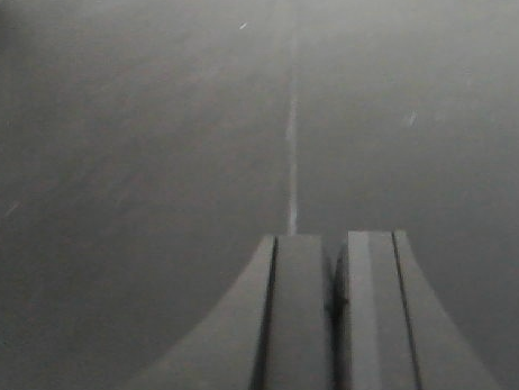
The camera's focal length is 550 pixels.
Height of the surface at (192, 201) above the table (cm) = 0.0
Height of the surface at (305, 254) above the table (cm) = 13.9
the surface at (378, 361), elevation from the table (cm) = 14.6
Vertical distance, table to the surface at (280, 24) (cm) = 0.0
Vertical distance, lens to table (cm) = 21.9
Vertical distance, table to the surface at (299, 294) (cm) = 14.2
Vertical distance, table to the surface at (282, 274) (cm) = 14.1
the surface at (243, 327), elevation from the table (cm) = 14.9
